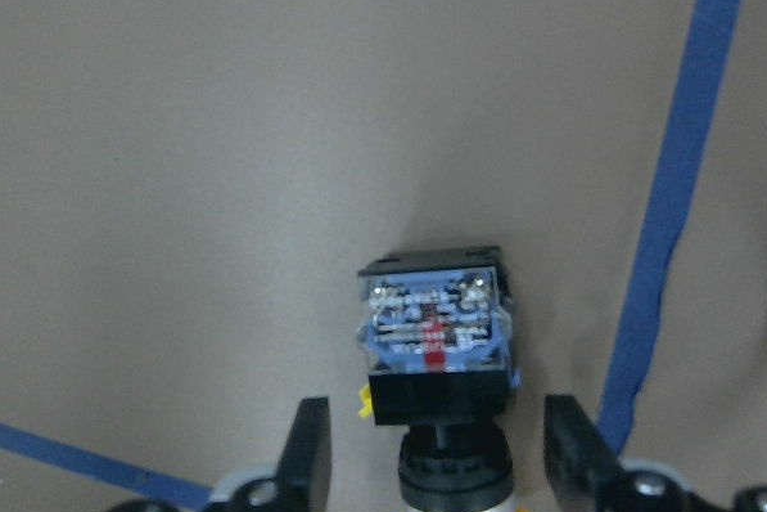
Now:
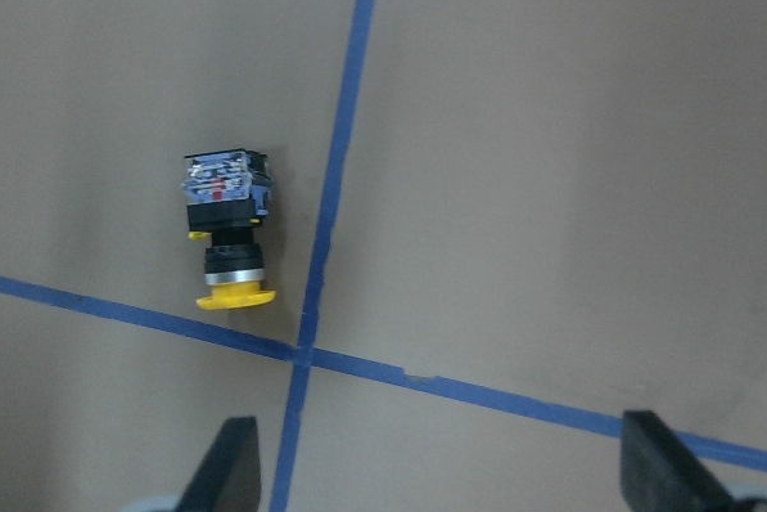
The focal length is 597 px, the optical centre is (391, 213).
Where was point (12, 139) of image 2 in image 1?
[6, 197]
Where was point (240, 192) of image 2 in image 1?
[487, 354]
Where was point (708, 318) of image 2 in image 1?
out of view
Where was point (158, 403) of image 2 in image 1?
out of view
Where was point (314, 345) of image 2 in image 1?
out of view
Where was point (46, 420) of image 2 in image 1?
out of view
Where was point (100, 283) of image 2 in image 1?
[179, 453]
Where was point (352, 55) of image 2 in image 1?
[708, 46]
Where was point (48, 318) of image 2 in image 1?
[91, 500]
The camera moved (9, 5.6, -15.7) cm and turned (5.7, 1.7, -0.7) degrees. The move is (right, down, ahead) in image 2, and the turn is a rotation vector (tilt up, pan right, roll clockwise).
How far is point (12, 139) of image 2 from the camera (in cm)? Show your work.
Match in image 1: (6, 197)
Lens distortion: small
With the camera's turn undone = (6, 197) rotated by (-5.7, -1.7, 0.7) degrees = (-20, 252)
Parallax in y = 252 − 139 = 113 px
Pixels from centre = 252 − 213 = 39 px
Depth = (focal length × move down − pixels from centre × move ahead) / parallax = (597 × 5.6 − 39 × (-15.7)) / 113 = (3343.2 − (-612.3)) / 113 = 3955.5 / 113 = 35.0 cm
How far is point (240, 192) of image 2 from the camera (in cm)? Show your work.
Match in image 1: (487, 354)
Lens distortion: small
With the camera's turn undone = (487, 354) rotated by (-5.7, -1.7, 0.7) degrees = (469, 419)
Parallax in x = 469 − 240 = 229 px
Pixels from centre = 469 − 391 = 78 px
Depth = (focal length × move right − pixels from centre × move ahead) / parallax = (597 × 9 − 78 × (-15.7)) / 229 = (5373 − (-1224.6)) / 229 = 6597.6 / 229 = 28.8 cm
